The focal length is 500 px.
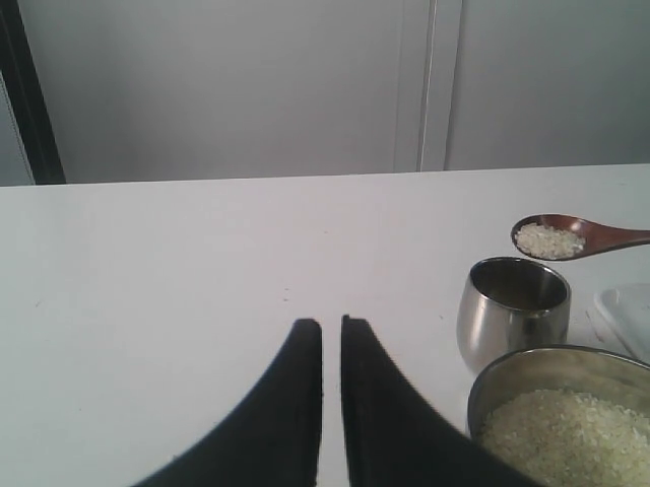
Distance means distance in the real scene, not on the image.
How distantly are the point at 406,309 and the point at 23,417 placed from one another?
32.4 centimetres

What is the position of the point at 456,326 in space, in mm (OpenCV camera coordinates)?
(114, 90, 427)

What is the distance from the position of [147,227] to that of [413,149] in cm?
62.7

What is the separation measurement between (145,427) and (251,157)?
75.7 centimetres

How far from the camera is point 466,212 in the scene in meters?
0.649

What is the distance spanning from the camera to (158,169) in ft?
3.519

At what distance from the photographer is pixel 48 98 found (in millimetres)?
993

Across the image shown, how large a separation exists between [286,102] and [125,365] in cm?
69.8

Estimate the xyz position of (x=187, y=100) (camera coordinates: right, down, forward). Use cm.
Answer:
(-27.2, -24.1, 100.5)

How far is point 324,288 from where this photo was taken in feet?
1.665

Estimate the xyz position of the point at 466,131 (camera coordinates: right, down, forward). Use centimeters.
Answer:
(30.4, -19.0, 106.4)

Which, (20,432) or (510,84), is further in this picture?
(510,84)

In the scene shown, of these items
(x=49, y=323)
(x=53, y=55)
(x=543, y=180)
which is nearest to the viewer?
(x=49, y=323)

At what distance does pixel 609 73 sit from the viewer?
1022 millimetres

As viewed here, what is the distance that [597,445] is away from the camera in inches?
12.42

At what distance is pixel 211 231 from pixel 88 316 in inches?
7.04

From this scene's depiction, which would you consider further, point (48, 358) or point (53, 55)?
point (53, 55)

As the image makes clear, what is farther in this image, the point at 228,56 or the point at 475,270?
the point at 228,56

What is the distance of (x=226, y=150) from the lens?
1.056 meters

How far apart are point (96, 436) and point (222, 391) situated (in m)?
0.091

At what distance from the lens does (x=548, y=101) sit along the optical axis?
1.041 meters

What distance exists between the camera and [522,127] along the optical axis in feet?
3.505

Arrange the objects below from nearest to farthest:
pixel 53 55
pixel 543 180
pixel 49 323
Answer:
pixel 49 323
pixel 543 180
pixel 53 55
